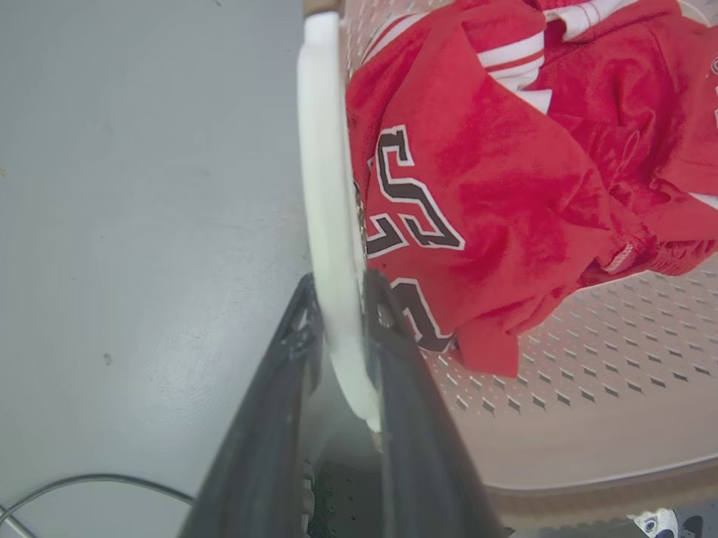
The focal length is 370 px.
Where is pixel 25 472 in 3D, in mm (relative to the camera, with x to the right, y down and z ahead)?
(-296, 181, 311)

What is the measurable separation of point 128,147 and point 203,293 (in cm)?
12.5

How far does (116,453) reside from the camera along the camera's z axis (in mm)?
308

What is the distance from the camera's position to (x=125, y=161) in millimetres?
272

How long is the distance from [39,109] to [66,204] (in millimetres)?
76

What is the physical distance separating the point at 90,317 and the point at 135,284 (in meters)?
0.048

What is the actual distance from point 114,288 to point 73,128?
0.126m

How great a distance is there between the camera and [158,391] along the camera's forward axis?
0.300m

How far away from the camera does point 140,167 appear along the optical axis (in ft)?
0.896

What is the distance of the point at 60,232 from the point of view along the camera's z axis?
27.8 centimetres

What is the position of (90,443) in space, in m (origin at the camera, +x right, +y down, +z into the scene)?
(-0.229, 0.149, 0.306)

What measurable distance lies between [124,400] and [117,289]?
0.094 metres

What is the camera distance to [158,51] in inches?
10.37

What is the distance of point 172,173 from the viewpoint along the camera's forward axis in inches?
10.90

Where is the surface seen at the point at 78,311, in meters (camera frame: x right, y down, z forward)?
(-0.225, 0.034, 0.287)

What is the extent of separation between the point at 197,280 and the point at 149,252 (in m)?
0.042

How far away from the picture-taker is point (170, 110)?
270 mm

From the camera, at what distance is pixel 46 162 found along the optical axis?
272 millimetres
